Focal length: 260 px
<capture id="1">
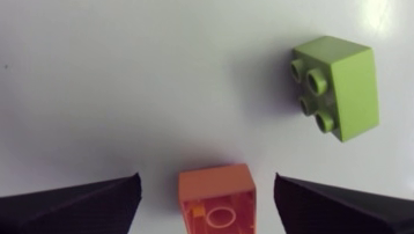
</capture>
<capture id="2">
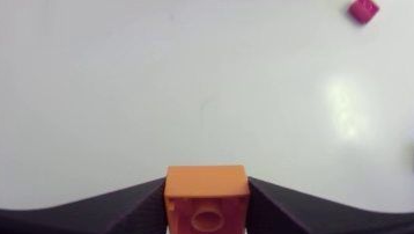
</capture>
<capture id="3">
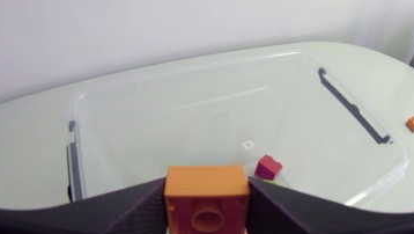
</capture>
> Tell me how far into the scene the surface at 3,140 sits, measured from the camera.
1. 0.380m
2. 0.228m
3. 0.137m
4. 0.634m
1
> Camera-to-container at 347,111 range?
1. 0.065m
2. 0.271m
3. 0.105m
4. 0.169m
2
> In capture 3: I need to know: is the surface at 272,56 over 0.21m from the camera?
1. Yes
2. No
1
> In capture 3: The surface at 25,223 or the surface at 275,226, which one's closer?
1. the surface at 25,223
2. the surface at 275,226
1
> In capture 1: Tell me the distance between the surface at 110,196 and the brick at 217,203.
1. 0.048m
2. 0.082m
1
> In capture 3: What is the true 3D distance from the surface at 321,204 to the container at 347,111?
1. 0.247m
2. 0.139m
1
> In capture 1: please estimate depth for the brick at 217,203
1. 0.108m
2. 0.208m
1
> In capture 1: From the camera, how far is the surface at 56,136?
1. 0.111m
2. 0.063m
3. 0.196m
1
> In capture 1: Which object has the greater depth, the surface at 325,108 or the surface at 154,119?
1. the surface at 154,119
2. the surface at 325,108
1
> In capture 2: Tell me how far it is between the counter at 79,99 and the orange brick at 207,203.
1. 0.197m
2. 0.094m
1
